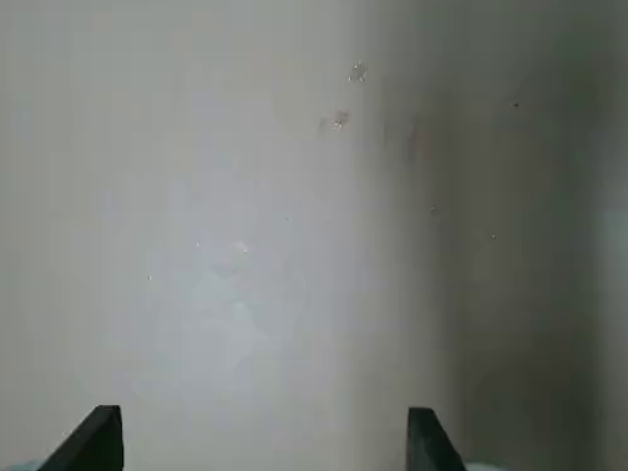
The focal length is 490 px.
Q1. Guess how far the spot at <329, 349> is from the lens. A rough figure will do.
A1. 599 mm.

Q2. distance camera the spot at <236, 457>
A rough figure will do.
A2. 629 mm.

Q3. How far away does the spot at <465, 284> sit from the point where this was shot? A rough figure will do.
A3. 582 mm.

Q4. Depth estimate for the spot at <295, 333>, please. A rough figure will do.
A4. 596 mm.

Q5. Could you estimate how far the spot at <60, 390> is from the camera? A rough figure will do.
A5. 616 mm.

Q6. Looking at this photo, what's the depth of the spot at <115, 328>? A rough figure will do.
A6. 599 mm.

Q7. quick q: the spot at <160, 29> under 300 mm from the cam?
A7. No.

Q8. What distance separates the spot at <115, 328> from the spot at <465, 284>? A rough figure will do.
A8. 437 mm.

